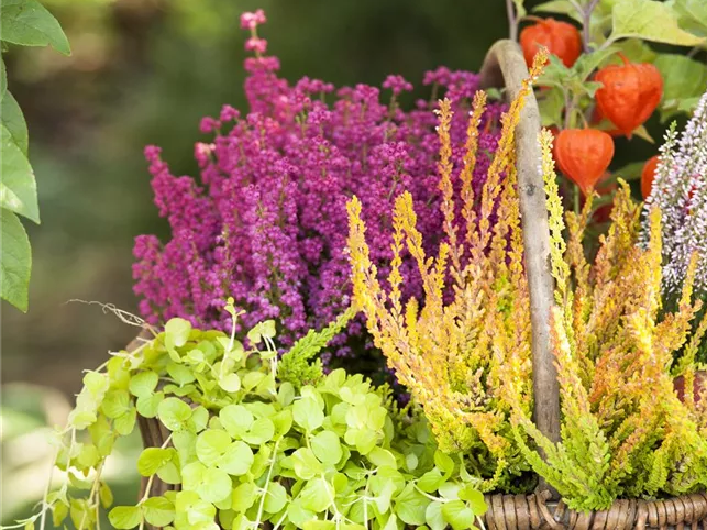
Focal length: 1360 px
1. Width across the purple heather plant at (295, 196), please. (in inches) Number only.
10.9
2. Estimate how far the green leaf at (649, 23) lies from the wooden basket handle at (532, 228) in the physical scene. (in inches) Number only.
9.0
